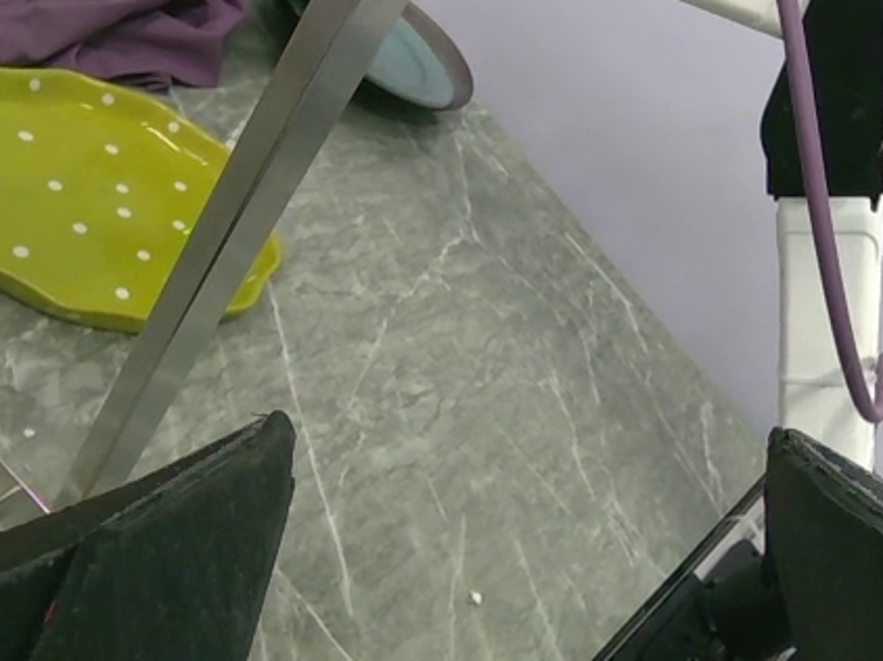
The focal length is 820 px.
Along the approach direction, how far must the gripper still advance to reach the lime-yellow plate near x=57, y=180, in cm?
27.9 cm
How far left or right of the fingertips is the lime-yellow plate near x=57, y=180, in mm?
Left: 283 mm
